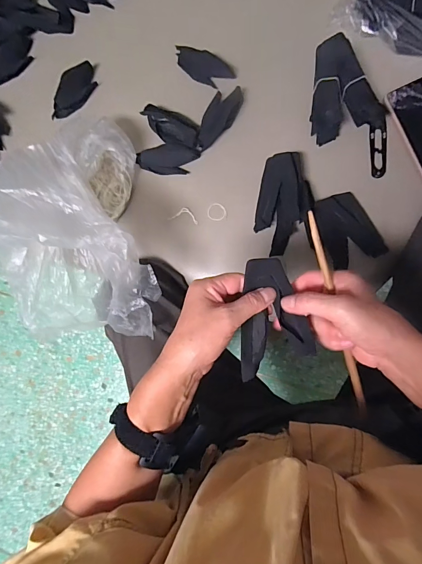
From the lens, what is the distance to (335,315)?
0.992 feet

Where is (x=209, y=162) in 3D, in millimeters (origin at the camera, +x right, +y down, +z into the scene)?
(-2, -194, 575)

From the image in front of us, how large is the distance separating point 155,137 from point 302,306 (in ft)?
1.345

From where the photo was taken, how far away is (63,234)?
409 millimetres

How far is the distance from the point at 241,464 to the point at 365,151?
1.542 feet

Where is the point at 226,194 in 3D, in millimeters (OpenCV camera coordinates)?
(26, -141, 564)

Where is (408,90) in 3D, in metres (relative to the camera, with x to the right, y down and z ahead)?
(0.336, -0.325, 0.601)

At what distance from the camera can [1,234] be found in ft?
1.275

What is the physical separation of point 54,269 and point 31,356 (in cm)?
58.5

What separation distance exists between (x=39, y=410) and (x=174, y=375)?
86.9cm

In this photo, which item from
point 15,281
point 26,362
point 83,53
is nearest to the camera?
point 15,281

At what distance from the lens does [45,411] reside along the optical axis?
98.3 centimetres

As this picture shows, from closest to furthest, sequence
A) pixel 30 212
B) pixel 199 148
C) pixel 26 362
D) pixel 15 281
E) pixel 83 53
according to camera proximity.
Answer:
pixel 30 212
pixel 15 281
pixel 199 148
pixel 83 53
pixel 26 362

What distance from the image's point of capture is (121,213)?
1.942ft

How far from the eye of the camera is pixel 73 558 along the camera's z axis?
0.844ft

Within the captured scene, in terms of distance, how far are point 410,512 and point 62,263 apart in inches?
19.97

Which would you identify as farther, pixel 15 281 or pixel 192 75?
pixel 192 75

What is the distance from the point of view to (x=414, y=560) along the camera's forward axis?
182mm

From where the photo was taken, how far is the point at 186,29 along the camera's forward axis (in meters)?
0.603

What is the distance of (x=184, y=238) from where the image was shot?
1.883 feet

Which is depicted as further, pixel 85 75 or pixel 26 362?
pixel 26 362

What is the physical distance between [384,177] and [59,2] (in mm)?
630
